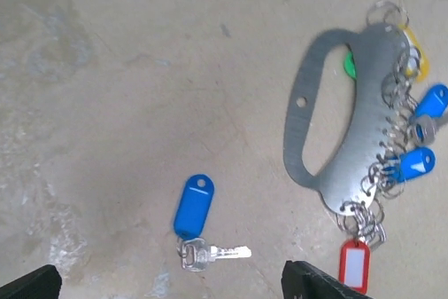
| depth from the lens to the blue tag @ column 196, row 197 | 278 mm |
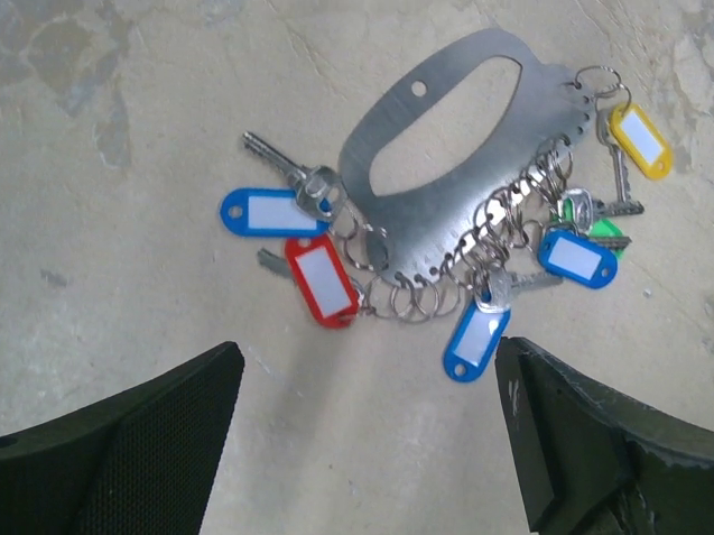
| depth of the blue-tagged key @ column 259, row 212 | 214 mm |
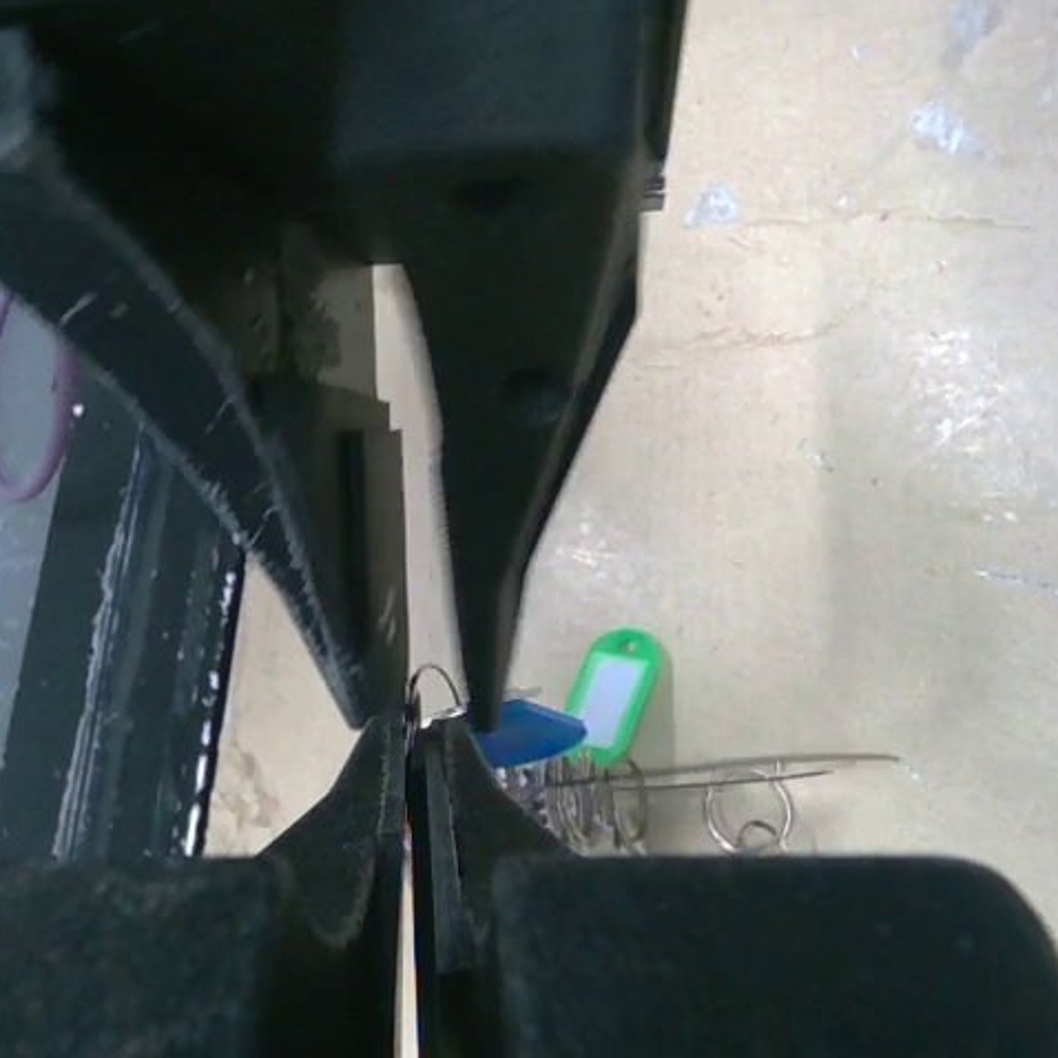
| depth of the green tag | 290 mm |
